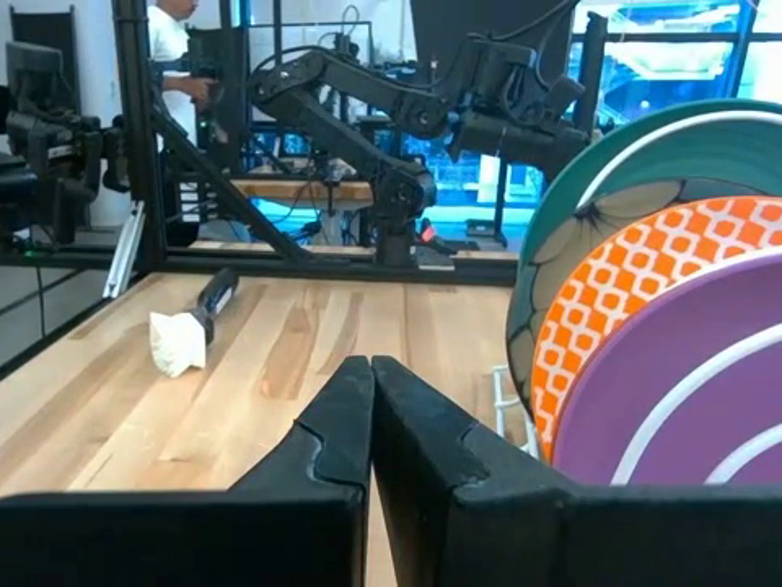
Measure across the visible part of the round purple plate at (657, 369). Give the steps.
Physical size ≈ 7.1 cm
Edge pixels: (673, 289), (749, 439)
Size in the image = √((749 - 673)² + (439 - 289)²) = 168 px
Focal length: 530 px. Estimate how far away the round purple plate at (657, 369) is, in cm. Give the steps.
Depth = focal length · physical size / size in the image = 530 · 7.1 / 168 = 22.4 cm
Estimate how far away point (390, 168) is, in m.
0.71
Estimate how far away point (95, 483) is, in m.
0.35
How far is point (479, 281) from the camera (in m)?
0.75
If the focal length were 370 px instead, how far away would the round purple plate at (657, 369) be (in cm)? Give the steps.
Depth = focal length · physical size / size in the image = 370 · 7.1 / 168 = 15.6 cm
